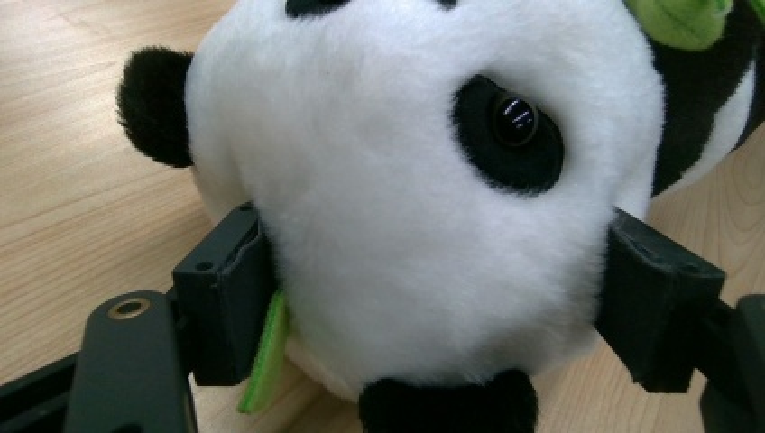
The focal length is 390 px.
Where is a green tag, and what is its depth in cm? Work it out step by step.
Position in the image: (269, 358)
Endpoints: (253, 411), (284, 308)
Apparent size = √((284 − 253)² + (411 − 308)²) = 108 px
Actual size ≈ 2.1 cm
Depth = focal length × actual size ÷ apparent size = 390 × 2.1 ÷ 108 = 7.6 cm
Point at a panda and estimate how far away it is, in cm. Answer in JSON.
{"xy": [437, 132], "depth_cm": 7.4}
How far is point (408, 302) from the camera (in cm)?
7.1
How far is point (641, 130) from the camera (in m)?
0.08
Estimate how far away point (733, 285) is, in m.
0.19
